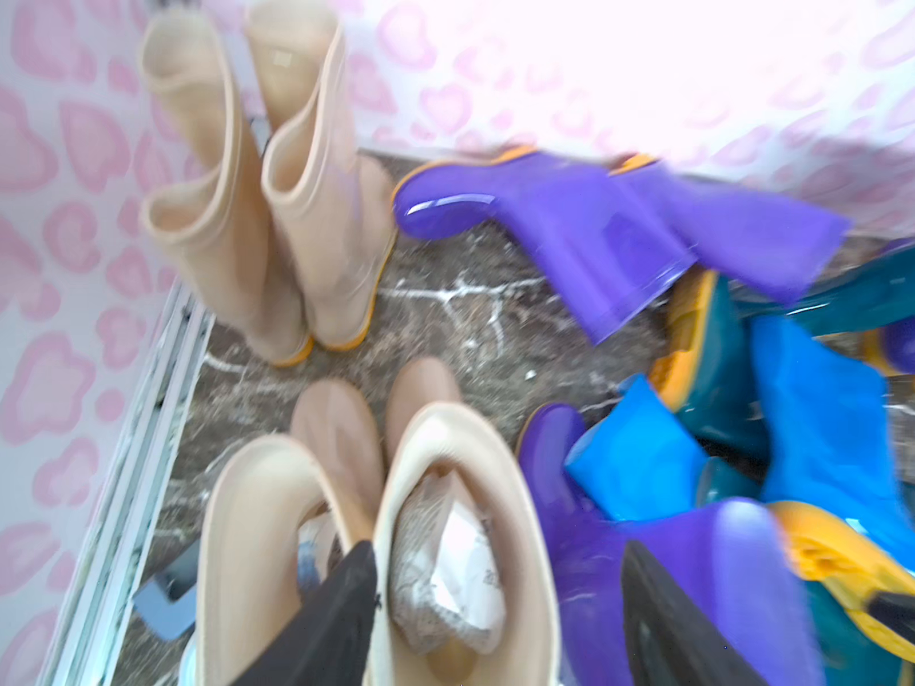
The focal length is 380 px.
With x increasing rightward, is the step dx from the purple boot at (717,546) to the image centre positive?
no
In the camera image, the purple boot at (717,546) is absent from which side of the beige rain boot at (206,218): left or right?
left
Reading the picture as a north-up map, is the purple boot at (717,546) further north than the beige rain boot at (206,218)?
no
